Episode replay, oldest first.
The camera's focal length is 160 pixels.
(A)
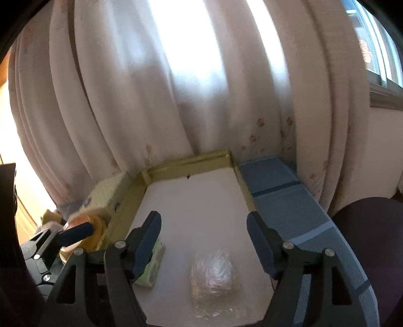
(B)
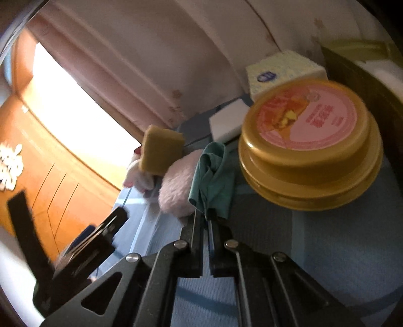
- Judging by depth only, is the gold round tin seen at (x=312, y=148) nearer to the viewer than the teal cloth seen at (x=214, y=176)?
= Yes
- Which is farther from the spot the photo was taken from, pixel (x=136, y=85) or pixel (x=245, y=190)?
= pixel (x=136, y=85)
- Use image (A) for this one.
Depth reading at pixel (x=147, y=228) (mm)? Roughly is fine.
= 87
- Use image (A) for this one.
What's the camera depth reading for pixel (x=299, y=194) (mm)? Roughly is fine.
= 206
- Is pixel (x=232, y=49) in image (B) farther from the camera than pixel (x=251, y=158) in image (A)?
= No
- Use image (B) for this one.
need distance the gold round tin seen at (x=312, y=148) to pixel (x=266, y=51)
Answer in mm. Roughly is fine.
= 217
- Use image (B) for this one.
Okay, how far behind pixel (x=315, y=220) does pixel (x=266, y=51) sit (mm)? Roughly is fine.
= 89
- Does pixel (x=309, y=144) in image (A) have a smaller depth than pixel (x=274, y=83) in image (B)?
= No
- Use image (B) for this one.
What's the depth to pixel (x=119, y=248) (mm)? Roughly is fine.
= 202
